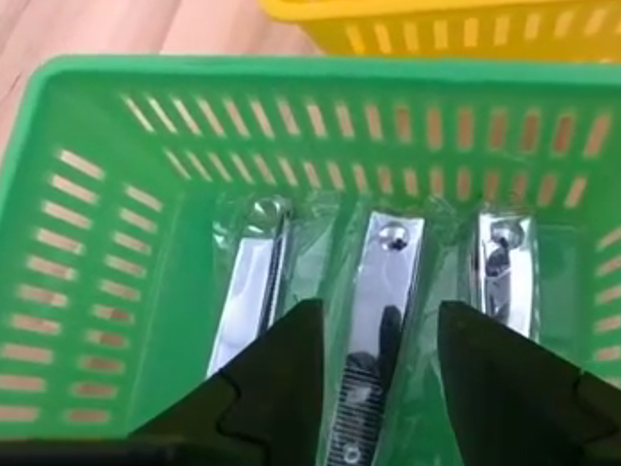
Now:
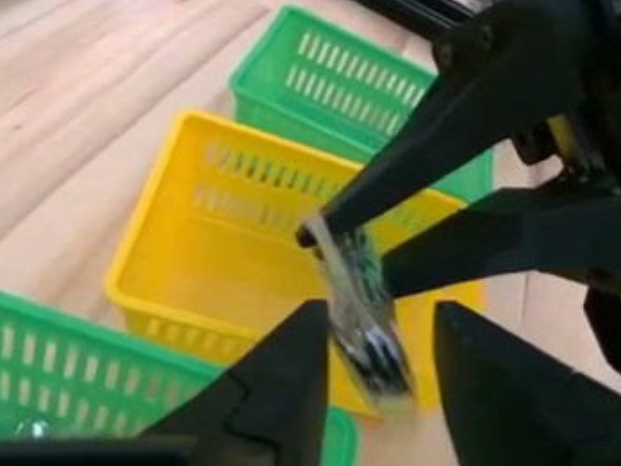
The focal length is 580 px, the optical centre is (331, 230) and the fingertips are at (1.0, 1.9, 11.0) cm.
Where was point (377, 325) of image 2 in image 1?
out of view
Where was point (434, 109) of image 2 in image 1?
out of view
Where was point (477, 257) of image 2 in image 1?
out of view
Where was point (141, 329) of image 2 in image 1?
[342, 43]
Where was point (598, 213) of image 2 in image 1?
out of view
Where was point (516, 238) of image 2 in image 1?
out of view
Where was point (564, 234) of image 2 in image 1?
out of view
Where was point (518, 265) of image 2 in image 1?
out of view
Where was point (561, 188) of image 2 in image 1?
out of view
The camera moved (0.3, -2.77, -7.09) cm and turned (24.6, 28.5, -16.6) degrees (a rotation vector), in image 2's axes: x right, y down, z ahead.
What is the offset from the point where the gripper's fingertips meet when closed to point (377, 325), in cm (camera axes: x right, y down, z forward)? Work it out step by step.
Same point in image 1: out of view, so can't triangulate
Estimated depth: about 12.8 cm
Right of the camera = (x - centre x) * depth / focal length = (377 - 331) * 12.8 / 580 = 1.0 cm
Down from the camera = (y - centre y) * depth / focal length = (325 - 230) * 12.8 / 580 = 2.1 cm
Offset = (right, down, depth) - fingertips = (1.0, 2.1, 12.8) - (1.0, 1.9, 11.0) = (0.0, 0.2, 1.8) cm
Between the fingers? no
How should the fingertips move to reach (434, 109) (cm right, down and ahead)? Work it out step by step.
Same point in image 1: out of view, so can't triangulate
Estimated depth: about 16.1 cm
Right of the camera = (x - centre x) * depth / focal length = (434 - 331) * 16.1 / 580 = 2.9 cm
Down from the camera = (y - centre y) * depth / focal length = (109 - 230) * 16.1 / 580 = -3.4 cm
Offset = (right, down, depth) - fingertips = (2.9, -3.4, 16.1) - (1.0, 1.9, 11.0) = (1.9, -5.3, 5.1) cm
Between the fingers? no
